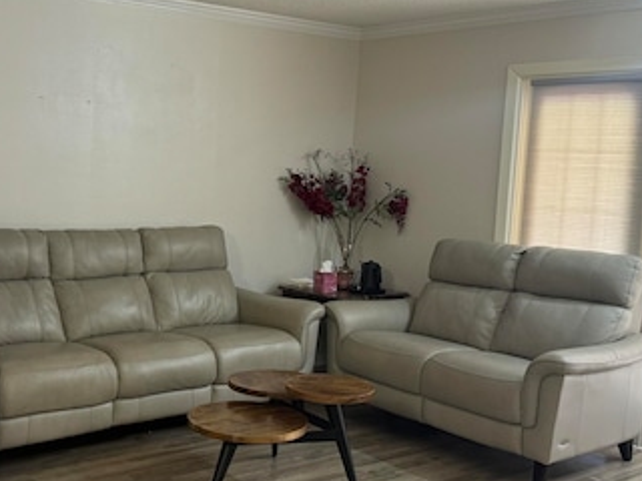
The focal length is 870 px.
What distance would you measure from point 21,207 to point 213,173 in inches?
53.0

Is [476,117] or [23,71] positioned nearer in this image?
[23,71]

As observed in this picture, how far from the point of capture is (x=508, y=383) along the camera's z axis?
4.18 m

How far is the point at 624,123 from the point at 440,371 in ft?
5.86

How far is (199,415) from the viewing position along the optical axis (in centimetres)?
361

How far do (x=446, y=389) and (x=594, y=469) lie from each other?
2.72 ft

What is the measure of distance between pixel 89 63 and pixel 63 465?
2296 millimetres

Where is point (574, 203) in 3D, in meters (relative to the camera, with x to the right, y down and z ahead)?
(1.46, -0.21, 5.28)

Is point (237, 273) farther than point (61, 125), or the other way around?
point (237, 273)

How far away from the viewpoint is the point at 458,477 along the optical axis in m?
4.24

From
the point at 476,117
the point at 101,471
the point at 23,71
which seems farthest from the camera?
the point at 476,117

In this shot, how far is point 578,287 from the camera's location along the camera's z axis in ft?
15.6

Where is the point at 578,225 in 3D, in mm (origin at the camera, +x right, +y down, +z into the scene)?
(1477, -86, 5274)

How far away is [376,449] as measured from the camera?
456 cm

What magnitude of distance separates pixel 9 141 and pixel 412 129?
8.87 ft

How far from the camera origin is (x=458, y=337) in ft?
16.5

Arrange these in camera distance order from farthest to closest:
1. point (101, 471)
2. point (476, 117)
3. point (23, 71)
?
point (476, 117) > point (23, 71) > point (101, 471)

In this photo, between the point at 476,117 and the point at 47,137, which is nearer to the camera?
the point at 47,137

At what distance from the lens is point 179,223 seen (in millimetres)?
5492

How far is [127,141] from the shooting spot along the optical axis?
16.9 ft

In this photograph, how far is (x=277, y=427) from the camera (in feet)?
11.6

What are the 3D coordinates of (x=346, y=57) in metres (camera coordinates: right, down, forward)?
(0.17, -1.31, 6.31)

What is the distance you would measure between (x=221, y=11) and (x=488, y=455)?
309cm
